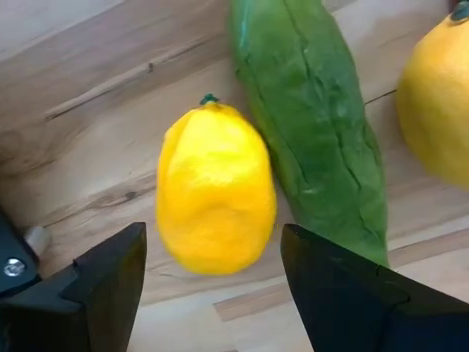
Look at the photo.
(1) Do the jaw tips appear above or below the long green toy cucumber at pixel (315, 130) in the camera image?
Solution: Below.
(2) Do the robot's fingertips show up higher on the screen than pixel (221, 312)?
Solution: Yes.
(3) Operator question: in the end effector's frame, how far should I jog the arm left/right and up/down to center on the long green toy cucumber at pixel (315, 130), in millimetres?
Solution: Right 32 millimetres, up 35 millimetres.
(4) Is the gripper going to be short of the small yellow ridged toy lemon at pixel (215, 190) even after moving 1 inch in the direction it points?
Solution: No.
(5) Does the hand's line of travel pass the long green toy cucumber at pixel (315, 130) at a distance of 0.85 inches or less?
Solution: No.
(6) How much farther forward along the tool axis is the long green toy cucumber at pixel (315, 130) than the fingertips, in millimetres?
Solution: About 12 millimetres.
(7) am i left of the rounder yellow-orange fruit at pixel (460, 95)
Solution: Yes.
